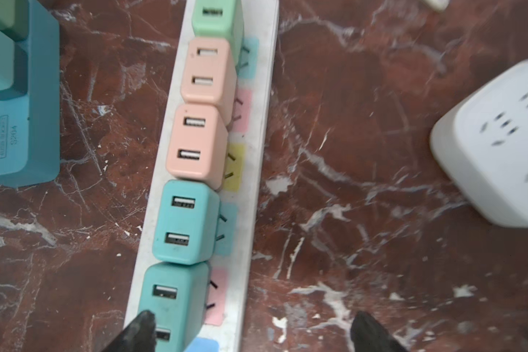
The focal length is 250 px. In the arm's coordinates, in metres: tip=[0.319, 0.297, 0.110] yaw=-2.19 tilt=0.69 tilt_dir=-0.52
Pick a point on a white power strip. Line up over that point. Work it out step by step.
White power strip: at (260, 2)
Spot straight below the gripper: (258, 280)
Gap right in the image ~ 0.006 m
Gap up in the image ~ 0.210 m
Image right, in the arm's axes = (cos(yaw), sin(yaw)) = (cos(-2.19), sin(-2.19)) = (-0.580, -0.814)
Image up, in the arm's axes = (-sin(yaw), cos(yaw)) = (0.814, -0.580)
Move = gap right * image right + gap up * image up = 0.006 * (-0.580, -0.814) + 0.210 * (0.814, -0.580) = (0.167, -0.127) m
Target = tip + move = (0.319, 0.297) + (0.167, -0.127) = (0.486, 0.170) m
Length of the move = sqrt(0.167**2 + (-0.127)**2) = 0.210 m
Lined up before moving (within 0.02 m)? 0.210 >= 0.02, so no
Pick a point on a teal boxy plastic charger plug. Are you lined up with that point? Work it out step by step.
Teal boxy plastic charger plug: at (217, 15)
Spot straight below the gripper: (258, 280)
Gap right in the image ~ -0.019 m
Gap up in the image ~ 0.155 m
Image right, in the arm's axes = (cos(yaw), sin(yaw)) = (cos(-2.19), sin(-2.19)) = (-0.580, -0.814)
Image up, in the arm's axes = (-sin(yaw), cos(yaw)) = (0.814, -0.580)
Move = gap right * image right + gap up * image up = -0.019 * (-0.580, -0.814) + 0.155 * (0.814, -0.580) = (0.137, -0.074) m
Target = tip + move = (0.319, 0.297) + (0.137, -0.074) = (0.456, 0.223) m
Length of the move = sqrt(0.137**2 + (-0.074)**2) = 0.156 m
Lined up (within 0.02 m)? 0.156 >= 0.02, so no
